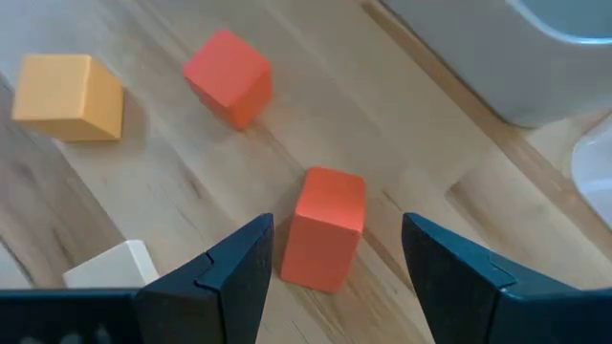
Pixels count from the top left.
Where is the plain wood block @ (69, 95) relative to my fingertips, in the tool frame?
It's 115 millimeters left, 41 millimeters up and 39 millimeters forward in the gripper's frame.
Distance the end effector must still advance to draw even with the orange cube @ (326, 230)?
17 millimeters from the fingertips.
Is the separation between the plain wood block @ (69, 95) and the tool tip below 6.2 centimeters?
no
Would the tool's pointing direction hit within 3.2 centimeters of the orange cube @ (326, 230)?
yes
